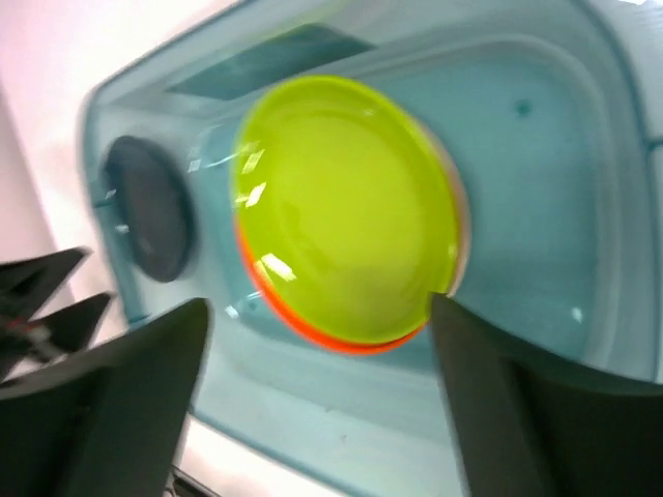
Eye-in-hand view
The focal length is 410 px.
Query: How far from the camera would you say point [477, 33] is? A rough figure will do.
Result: The depth is 19 centimeters.
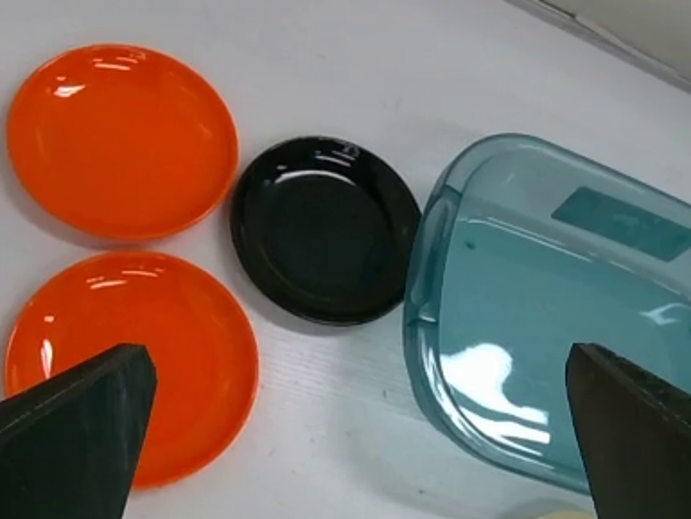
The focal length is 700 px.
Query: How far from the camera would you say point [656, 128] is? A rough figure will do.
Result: The depth is 70 centimeters.
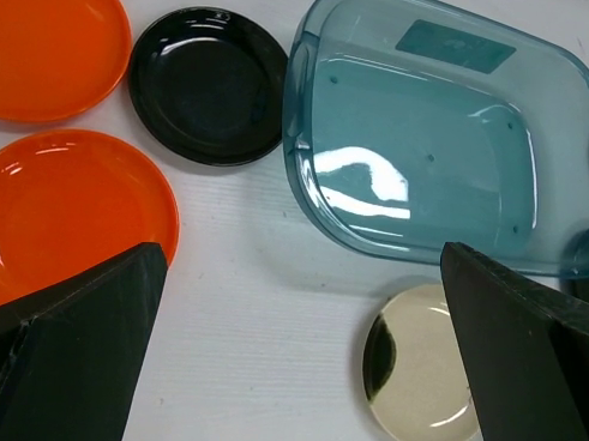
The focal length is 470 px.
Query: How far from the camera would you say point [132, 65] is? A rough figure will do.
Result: The depth is 39 centimeters.
